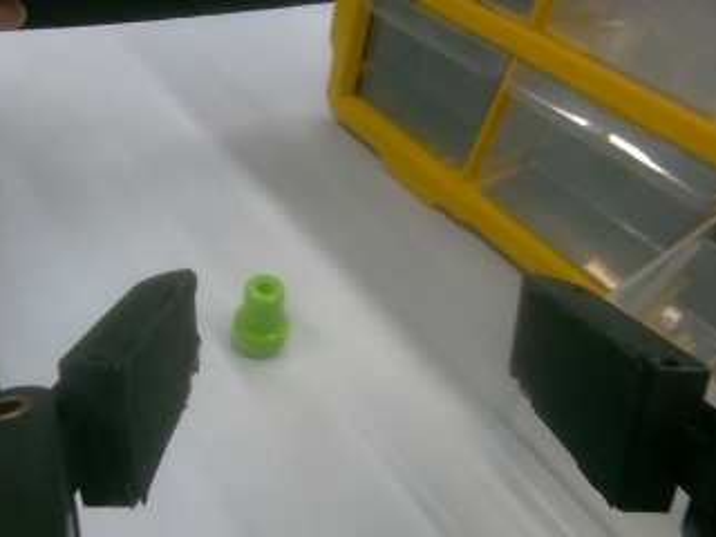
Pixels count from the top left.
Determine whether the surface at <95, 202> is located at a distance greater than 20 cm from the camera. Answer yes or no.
yes

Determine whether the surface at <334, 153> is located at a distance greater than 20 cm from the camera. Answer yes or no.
yes

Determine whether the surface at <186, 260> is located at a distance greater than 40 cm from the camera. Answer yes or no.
no

